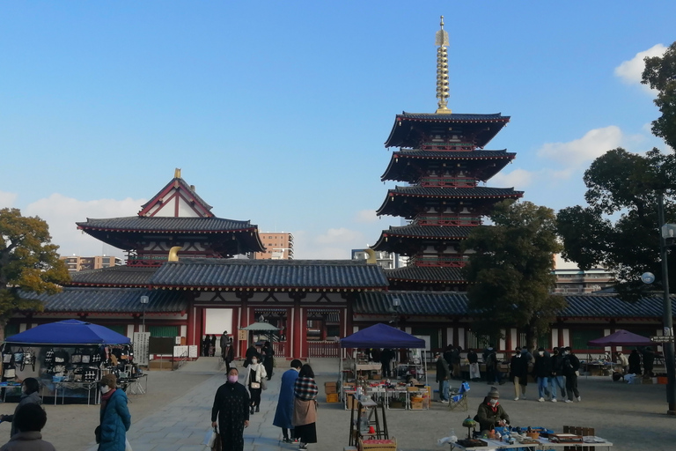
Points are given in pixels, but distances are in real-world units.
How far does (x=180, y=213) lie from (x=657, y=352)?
29.0 meters

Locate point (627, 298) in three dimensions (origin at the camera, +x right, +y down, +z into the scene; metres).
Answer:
(11.47, 2.88, 23.72)

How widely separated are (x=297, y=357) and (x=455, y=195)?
14163mm

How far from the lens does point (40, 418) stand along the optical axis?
5.06 meters

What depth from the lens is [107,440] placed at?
7629 millimetres

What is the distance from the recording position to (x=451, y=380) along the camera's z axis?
24984mm

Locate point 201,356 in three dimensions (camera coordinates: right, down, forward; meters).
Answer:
(-6.95, 6.64, 30.39)

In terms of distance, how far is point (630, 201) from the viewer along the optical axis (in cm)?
2311

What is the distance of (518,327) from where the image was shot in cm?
2747

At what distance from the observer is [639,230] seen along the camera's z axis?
72.4ft

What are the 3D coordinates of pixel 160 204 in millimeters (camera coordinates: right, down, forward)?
(-11601, -1353, 39125)

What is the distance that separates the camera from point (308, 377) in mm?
11062

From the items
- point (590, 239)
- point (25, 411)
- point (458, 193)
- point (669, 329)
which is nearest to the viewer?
point (25, 411)

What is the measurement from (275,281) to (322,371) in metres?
5.49

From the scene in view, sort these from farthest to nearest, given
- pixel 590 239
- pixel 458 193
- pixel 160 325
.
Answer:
pixel 458 193 → pixel 160 325 → pixel 590 239

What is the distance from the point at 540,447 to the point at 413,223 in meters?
29.3

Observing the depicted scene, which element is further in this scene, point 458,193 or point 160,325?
point 458,193

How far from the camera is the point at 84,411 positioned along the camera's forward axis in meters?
16.0

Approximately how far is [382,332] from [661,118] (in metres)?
11.1

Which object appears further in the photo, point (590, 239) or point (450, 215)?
point (450, 215)

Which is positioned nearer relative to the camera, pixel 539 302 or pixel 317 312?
pixel 539 302

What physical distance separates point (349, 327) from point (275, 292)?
4.18 metres

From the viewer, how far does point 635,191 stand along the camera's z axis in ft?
69.1
